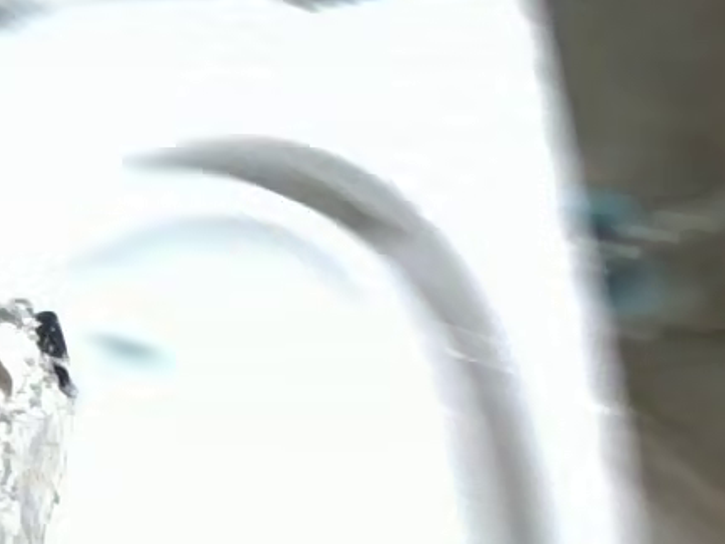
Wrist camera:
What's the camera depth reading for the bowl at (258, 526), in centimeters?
around 62 cm
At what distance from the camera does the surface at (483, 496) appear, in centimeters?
around 57 cm
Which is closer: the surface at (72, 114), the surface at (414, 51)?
the surface at (72, 114)
